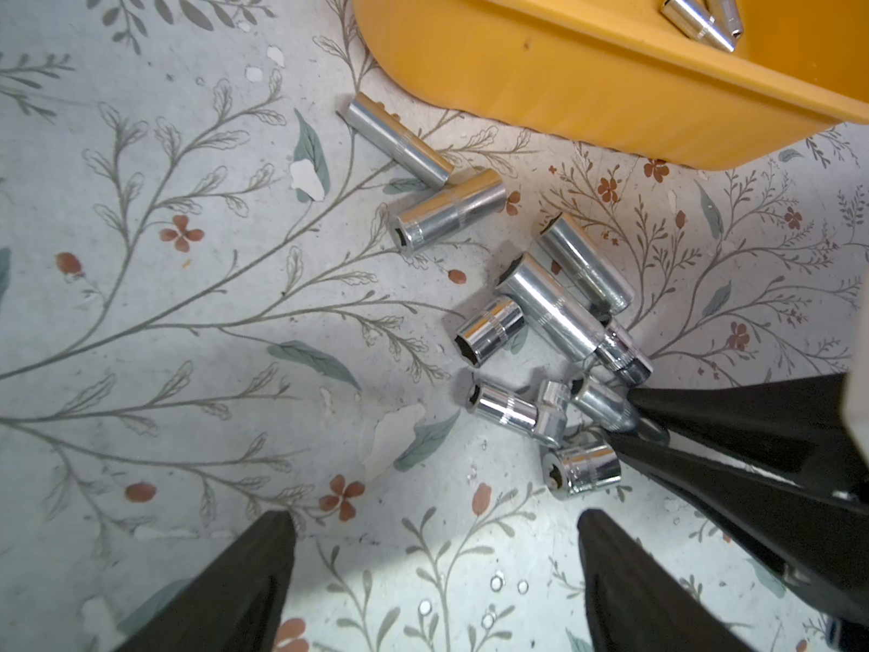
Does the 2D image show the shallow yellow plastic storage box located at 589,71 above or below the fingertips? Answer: above
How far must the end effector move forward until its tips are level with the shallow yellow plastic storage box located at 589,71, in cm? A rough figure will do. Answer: ~8cm
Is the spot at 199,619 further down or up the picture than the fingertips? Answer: down
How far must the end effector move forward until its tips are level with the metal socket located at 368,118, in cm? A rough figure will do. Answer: ~10cm
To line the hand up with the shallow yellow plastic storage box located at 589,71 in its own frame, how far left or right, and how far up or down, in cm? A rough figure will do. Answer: right 5cm, then up 10cm
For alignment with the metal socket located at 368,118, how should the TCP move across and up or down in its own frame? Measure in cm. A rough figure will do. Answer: left 3cm, then up 9cm
